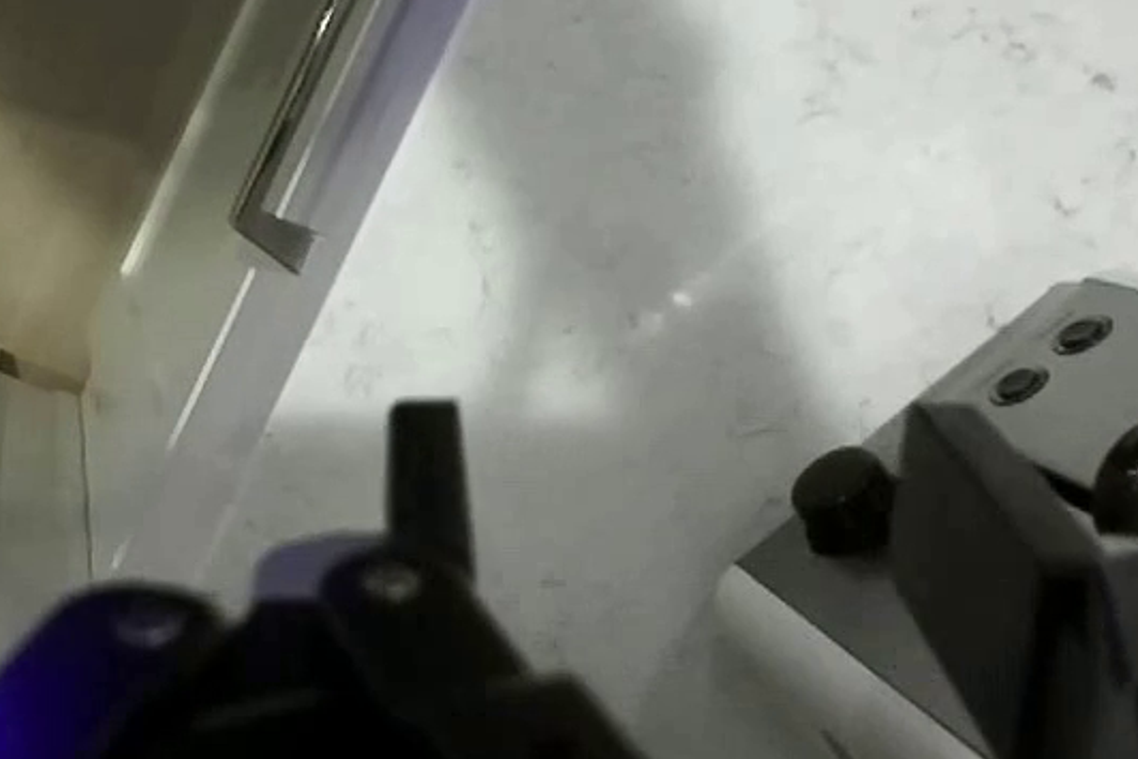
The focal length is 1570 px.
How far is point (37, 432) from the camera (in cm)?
106.4
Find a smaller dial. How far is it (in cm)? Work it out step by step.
Position in the image: (843, 499)
Endpoints: (842, 447), (842, 559)
Size in the image = 559 − 447 = 112 px
Physical size ≈ 2.9 cm
Distance from the camera = focal length × physical size / size in the image = 1570 × 2.9 / 112 = 40.7 cm
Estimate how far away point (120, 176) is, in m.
1.338
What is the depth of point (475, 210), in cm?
42.8
